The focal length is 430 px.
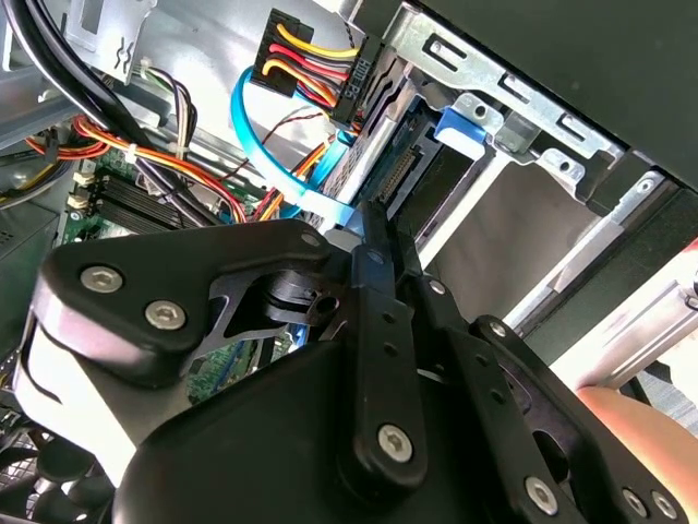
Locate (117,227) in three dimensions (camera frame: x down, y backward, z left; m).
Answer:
(-0.024, -0.324, 0.175)

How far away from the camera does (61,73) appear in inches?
6.83

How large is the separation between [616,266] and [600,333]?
288mm

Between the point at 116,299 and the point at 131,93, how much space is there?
0.265m

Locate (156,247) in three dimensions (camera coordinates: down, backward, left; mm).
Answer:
(-2, -85, 38)

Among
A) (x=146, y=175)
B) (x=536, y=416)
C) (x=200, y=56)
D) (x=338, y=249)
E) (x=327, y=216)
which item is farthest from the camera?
(x=200, y=56)

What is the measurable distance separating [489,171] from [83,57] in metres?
0.213

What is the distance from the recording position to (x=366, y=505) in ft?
0.201

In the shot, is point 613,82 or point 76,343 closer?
point 76,343

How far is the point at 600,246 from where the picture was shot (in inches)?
5.85

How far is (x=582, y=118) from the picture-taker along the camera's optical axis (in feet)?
0.414

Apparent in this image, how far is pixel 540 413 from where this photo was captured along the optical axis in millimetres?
100

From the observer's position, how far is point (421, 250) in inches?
6.67

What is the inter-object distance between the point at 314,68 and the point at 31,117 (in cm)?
17.2

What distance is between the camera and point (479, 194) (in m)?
0.155

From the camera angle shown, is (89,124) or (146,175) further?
(146,175)

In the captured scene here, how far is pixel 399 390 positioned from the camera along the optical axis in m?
0.076

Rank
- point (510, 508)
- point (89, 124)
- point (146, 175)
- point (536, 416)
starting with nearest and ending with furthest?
point (510, 508)
point (536, 416)
point (89, 124)
point (146, 175)

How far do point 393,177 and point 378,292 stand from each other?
0.216 feet

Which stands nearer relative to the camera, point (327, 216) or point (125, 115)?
point (327, 216)

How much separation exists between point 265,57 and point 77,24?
14.0 centimetres

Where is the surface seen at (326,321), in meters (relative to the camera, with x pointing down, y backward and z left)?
(0.016, -0.114, 0.006)

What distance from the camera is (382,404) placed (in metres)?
0.071
